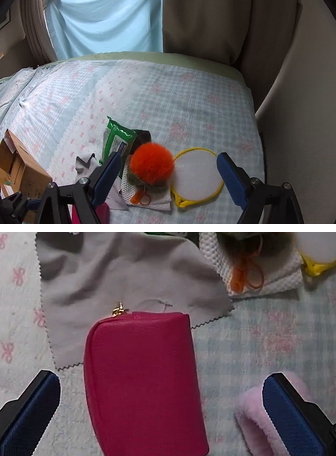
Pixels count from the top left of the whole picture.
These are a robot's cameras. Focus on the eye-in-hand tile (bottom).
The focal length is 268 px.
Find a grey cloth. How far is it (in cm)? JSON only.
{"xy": [119, 267], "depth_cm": 21.9}
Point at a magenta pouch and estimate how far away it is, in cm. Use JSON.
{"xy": [143, 389], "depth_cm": 15.2}
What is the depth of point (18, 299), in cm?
19.5
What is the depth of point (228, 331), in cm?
22.2
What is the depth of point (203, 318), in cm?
22.0
